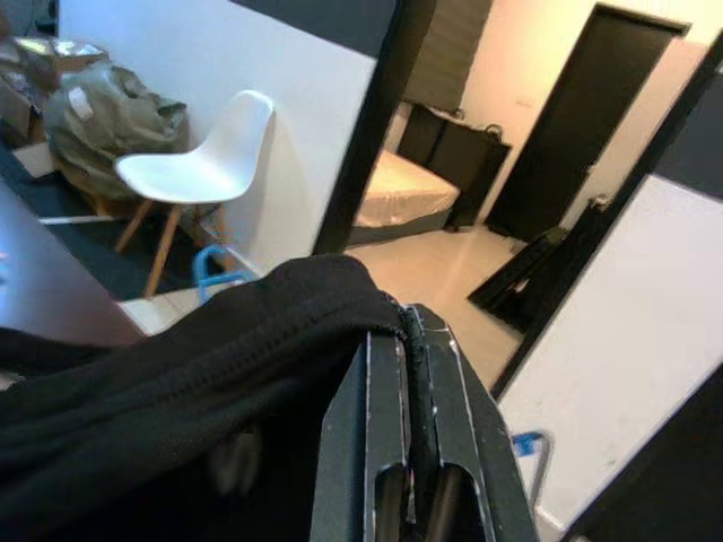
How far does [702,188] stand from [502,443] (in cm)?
115.5

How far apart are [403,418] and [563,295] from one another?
1183mm

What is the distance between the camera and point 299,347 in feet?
0.330

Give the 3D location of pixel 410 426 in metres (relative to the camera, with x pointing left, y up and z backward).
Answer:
(-0.007, -0.025, -0.073)

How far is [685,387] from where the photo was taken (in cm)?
103.8

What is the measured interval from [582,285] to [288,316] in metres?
1.163

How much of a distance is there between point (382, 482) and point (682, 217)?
3.827 feet

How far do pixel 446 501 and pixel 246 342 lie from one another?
5.4cm

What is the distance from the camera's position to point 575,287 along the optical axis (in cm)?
113.2

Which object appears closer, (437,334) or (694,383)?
(437,334)

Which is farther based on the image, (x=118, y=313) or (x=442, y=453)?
(x=118, y=313)

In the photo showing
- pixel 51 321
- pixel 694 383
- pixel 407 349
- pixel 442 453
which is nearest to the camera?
pixel 442 453

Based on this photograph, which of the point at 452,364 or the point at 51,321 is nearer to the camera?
the point at 452,364

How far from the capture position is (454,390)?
75mm

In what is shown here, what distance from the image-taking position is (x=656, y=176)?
3.318 ft

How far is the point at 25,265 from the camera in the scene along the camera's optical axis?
0.561 metres

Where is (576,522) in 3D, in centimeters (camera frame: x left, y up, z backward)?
(-55.8, -66.5, -121.2)

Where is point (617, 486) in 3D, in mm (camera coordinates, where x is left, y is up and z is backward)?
(-629, -539, -1145)

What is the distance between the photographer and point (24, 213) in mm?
655

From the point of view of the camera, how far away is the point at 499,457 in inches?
2.60

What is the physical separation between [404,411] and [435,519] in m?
0.016

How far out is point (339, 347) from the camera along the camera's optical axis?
9.5 cm

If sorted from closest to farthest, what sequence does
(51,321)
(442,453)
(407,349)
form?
(442,453), (407,349), (51,321)
